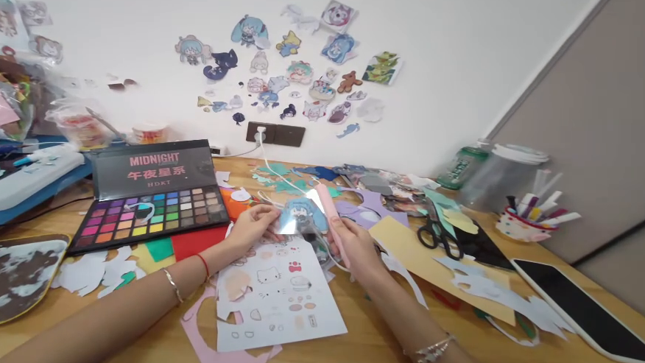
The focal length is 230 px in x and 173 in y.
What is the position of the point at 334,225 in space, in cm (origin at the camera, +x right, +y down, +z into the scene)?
(1.5, 9.1, 41.4)

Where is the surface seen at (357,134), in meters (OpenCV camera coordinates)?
(0.103, -0.191, 0.726)

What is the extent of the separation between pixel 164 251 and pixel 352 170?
0.564m

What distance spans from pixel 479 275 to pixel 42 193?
2.572 feet

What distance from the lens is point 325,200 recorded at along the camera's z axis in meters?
0.439

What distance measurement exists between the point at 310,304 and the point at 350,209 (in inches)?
11.28

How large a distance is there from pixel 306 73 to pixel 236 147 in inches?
13.94

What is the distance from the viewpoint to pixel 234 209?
45.3 cm

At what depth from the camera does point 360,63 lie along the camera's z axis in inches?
22.27

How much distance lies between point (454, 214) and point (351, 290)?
1.320 feet

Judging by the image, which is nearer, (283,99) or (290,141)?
(283,99)

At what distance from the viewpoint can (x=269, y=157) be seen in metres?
0.734

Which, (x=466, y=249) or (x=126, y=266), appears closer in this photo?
(x=126, y=266)

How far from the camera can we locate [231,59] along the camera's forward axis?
19.15 inches

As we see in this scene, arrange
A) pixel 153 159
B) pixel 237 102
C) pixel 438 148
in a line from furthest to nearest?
1. pixel 438 148
2. pixel 237 102
3. pixel 153 159

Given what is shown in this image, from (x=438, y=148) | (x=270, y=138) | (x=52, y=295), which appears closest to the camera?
(x=52, y=295)

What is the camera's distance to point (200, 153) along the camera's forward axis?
495 mm

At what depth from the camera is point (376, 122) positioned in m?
0.701

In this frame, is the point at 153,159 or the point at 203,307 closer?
the point at 203,307

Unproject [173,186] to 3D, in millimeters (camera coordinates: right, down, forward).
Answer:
(-322, 20, 462)

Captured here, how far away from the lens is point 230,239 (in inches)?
14.33

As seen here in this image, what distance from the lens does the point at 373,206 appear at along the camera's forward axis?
62.2 cm

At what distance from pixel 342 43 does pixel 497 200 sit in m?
0.665
